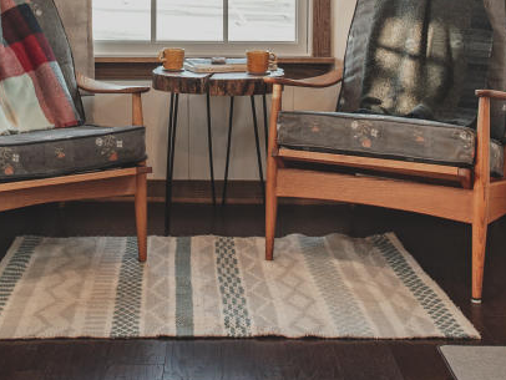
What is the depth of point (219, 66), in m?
3.377
